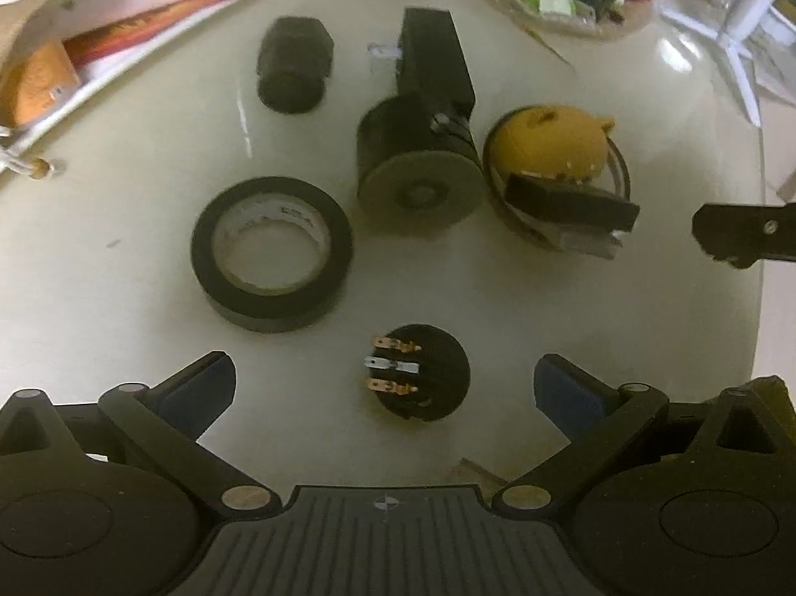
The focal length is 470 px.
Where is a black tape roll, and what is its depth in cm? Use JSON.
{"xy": [272, 255], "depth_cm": 22.3}
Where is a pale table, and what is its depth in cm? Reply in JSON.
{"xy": [103, 334], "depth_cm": 18.8}
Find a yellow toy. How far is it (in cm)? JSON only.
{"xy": [549, 144], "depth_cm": 22.1}
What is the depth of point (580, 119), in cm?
22.8
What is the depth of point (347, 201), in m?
0.245
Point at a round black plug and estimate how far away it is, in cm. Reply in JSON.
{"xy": [421, 379], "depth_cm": 18.1}
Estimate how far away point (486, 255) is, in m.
0.243
